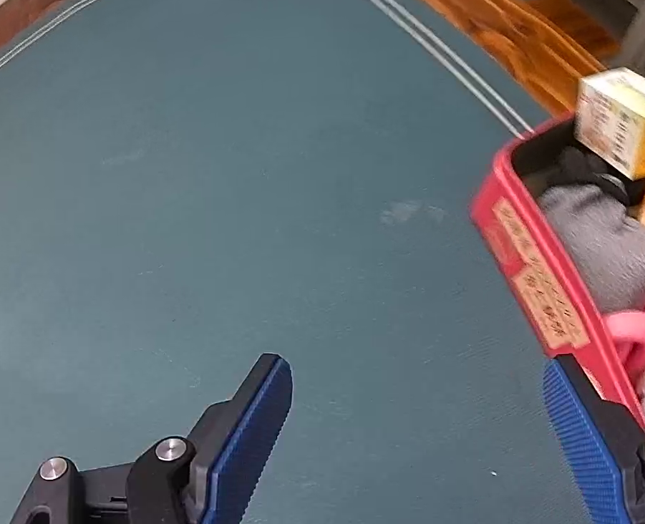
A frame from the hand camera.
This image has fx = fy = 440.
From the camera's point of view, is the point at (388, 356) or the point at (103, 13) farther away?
the point at (103, 13)
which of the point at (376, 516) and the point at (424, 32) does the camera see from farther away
the point at (424, 32)
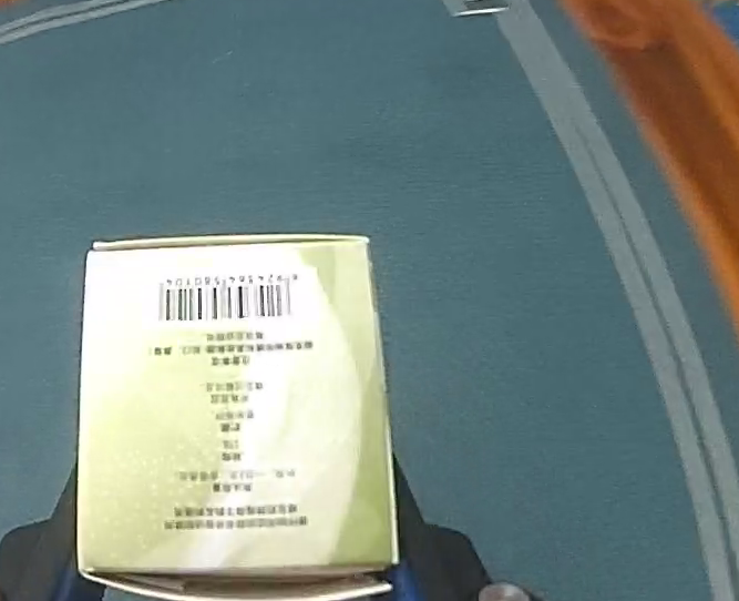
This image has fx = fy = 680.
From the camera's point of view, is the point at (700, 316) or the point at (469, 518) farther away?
the point at (700, 316)
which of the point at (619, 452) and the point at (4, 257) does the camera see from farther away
the point at (4, 257)
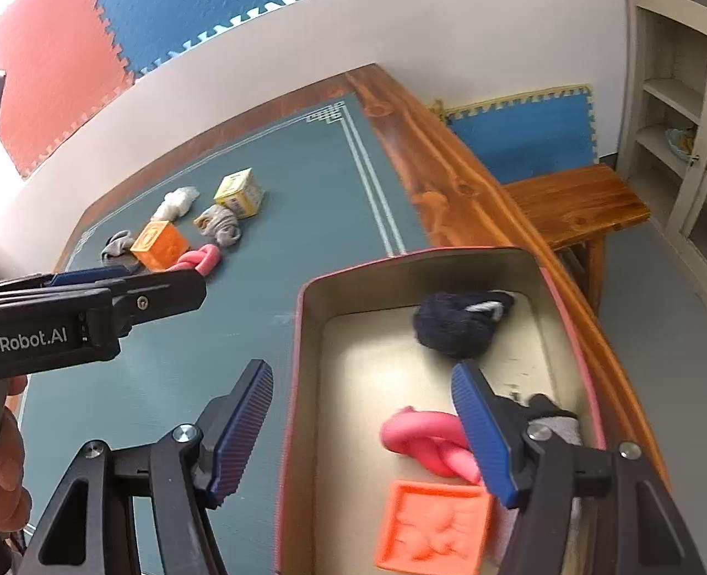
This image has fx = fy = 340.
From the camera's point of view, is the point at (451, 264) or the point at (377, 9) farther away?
the point at (377, 9)
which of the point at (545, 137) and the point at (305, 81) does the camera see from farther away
the point at (545, 137)
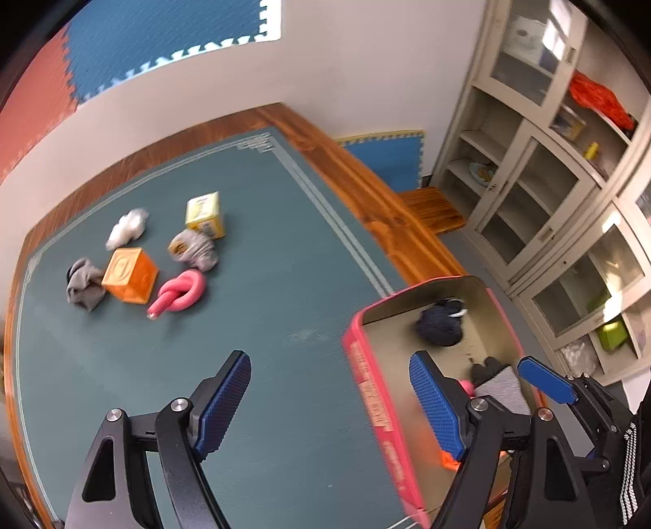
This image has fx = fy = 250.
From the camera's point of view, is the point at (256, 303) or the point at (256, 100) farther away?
the point at (256, 100)
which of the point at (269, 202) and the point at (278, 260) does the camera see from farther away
the point at (269, 202)
